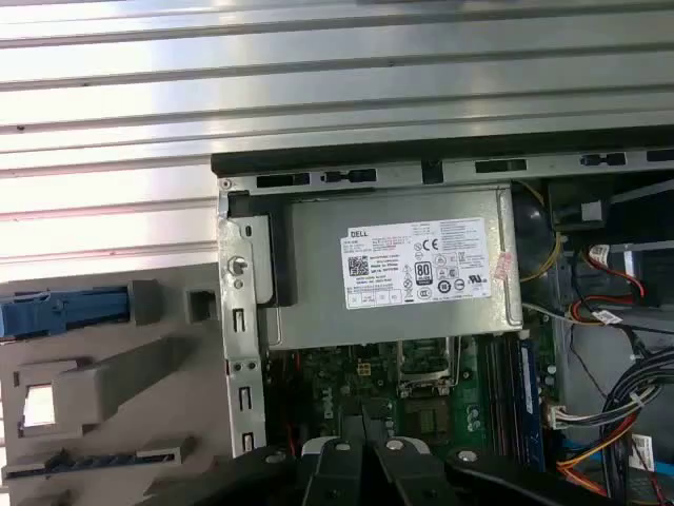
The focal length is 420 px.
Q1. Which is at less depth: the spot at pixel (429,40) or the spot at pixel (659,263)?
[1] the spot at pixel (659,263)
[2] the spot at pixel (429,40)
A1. [1] the spot at pixel (659,263)

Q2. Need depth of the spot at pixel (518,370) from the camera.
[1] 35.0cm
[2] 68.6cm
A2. [1] 35.0cm

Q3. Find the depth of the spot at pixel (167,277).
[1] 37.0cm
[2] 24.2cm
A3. [1] 37.0cm

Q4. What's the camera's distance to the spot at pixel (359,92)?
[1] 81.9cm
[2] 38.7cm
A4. [2] 38.7cm

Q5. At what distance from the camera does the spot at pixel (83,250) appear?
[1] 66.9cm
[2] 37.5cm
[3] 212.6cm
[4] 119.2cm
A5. [2] 37.5cm

